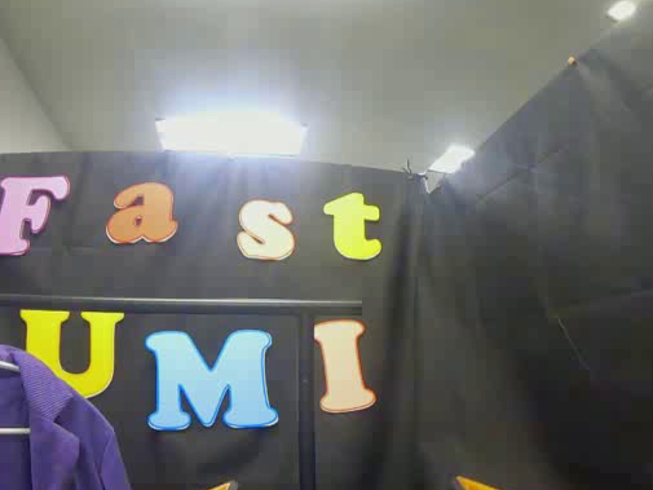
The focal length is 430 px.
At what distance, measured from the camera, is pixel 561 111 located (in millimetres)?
831

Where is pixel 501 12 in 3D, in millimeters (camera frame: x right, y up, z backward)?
(1174, 1912, -2309)

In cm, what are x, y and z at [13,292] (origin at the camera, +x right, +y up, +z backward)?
(-105.5, -13.8, -109.9)

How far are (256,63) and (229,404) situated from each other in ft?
9.449

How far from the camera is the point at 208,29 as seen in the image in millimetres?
2551

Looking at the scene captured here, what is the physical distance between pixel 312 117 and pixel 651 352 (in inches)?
140.95

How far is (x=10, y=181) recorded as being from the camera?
1258 millimetres

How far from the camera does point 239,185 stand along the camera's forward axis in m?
1.498

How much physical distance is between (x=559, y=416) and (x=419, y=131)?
3577mm

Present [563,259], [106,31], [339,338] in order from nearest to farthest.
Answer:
[563,259] → [339,338] → [106,31]

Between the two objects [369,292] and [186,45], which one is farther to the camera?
[186,45]

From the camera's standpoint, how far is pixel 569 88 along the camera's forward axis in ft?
2.623

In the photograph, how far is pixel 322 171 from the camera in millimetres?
1580

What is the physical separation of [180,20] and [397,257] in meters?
2.493

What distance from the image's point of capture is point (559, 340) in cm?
77.5

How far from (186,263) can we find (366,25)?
235.2cm

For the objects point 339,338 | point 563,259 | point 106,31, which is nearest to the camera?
point 563,259

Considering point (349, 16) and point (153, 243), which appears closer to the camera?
point (153, 243)

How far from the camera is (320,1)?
2.357m

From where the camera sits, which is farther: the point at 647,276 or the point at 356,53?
the point at 356,53

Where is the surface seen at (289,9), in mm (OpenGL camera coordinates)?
(-270, 1851, -2425)

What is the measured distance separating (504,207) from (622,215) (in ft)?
1.389

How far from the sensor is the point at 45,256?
3.923 ft
